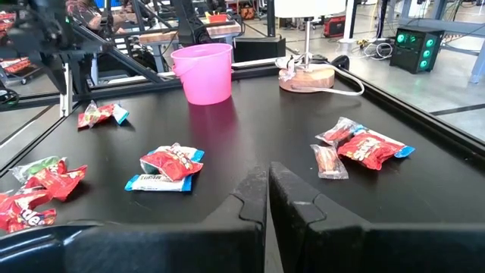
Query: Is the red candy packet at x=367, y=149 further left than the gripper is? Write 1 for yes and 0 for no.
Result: 0
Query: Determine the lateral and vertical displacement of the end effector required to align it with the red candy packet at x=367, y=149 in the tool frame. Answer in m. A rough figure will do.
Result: right by 0.17m / down by 0.09m
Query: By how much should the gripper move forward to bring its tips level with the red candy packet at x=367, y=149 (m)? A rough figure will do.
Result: approx. 0.22m
